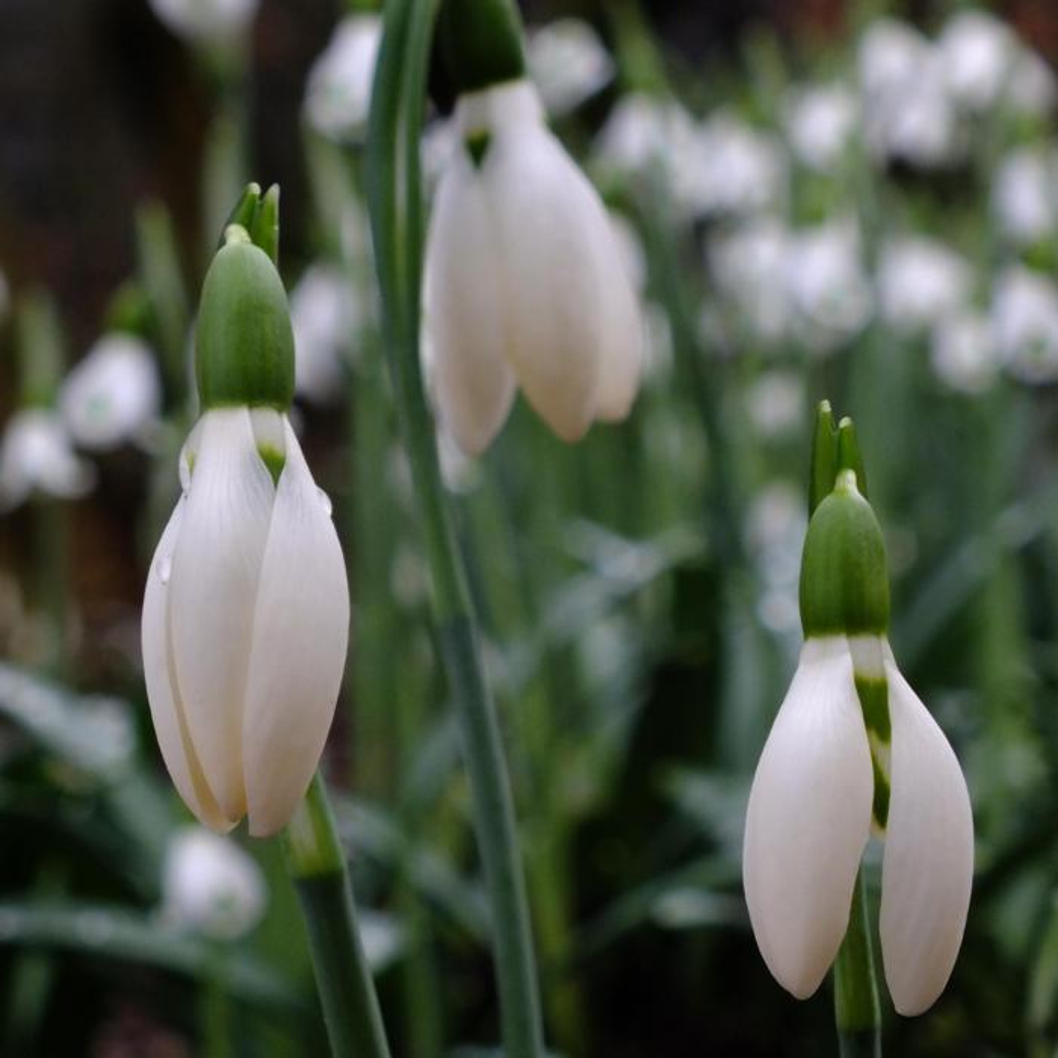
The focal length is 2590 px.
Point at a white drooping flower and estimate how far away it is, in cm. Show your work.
Pixel: (856, 785)
Endpoints: (842, 472), (901, 1011)
Size in the image = sqrt((901 - 842)^2 + (1011 - 472)^2) = 542 px
True size ≈ 3.1 cm
Distance = focal length * true size / size in the image = 2590 * 3.1 / 542 = 14.8 cm
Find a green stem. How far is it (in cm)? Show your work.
Pixel: (857, 984)
Endpoints: (857, 1057), (860, 871)
Size in the image = sqrt((860 - 857)^2 + (1057 - 871)^2) = 186 px
True size ≈ 1.2 cm
Distance = focal length * true size / size in the image = 2590 * 1.2 / 186 = 16.7 cm
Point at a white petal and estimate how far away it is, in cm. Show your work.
Pixel: (292, 647)
Endpoints: (274, 832), (289, 423)
Size in the image = sqrt((289 - 274)^2 + (832 - 423)^2) = 409 px
True size ≈ 2.4 cm
Distance = focal length * true size / size in the image = 2590 * 2.4 / 409 = 15.2 cm
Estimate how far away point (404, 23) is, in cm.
18.3
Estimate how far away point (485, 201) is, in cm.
19.1
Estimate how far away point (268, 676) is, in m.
0.150
